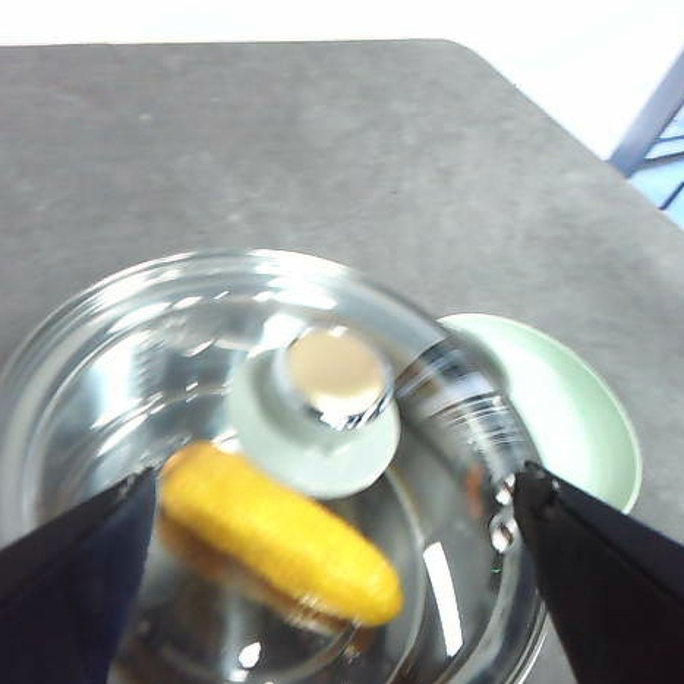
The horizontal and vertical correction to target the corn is 19 millimetres left and 72 millimetres down.
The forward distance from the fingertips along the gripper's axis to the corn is 85 millimetres.
